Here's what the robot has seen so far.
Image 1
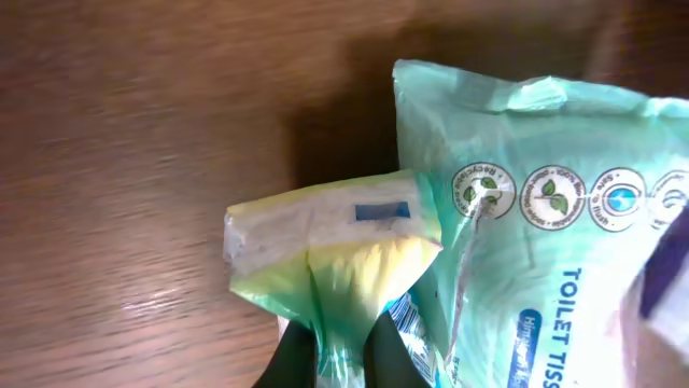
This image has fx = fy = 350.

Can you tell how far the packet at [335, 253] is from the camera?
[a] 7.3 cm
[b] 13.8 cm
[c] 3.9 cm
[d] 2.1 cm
a
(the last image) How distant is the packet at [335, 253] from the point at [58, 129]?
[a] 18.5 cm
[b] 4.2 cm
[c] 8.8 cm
c
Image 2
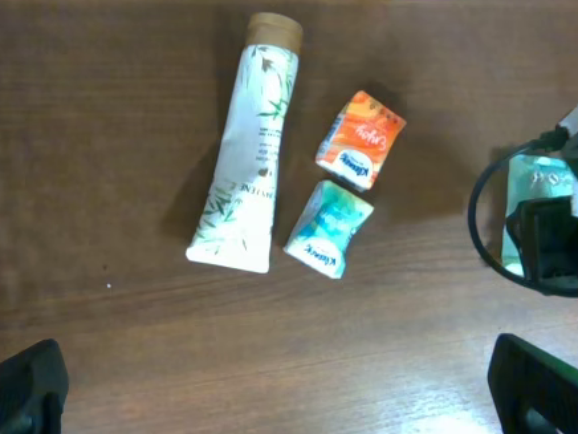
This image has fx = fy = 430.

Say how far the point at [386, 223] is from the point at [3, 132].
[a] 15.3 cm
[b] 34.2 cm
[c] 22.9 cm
b
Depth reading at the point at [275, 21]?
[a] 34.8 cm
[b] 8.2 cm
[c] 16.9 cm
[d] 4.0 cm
a
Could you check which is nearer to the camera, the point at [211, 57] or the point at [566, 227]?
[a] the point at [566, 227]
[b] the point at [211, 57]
a
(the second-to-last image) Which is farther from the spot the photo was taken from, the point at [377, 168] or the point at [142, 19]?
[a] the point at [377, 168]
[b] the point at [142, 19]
a
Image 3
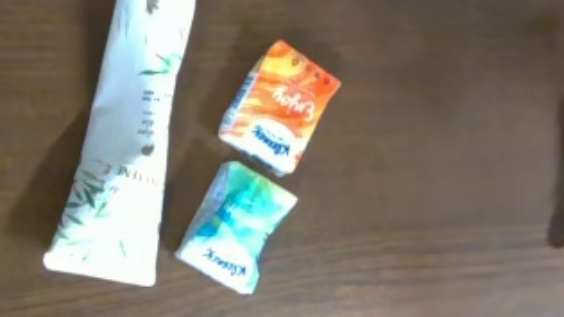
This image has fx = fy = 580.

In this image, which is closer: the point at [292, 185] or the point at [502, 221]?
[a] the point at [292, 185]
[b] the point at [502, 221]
a
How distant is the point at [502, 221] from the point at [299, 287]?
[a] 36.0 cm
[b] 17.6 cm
b
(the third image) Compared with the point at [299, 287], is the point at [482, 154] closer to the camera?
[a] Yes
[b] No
b
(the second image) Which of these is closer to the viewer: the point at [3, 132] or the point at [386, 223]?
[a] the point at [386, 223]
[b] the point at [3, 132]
b
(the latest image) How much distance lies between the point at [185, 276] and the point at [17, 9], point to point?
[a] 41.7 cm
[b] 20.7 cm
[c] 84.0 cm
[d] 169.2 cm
b
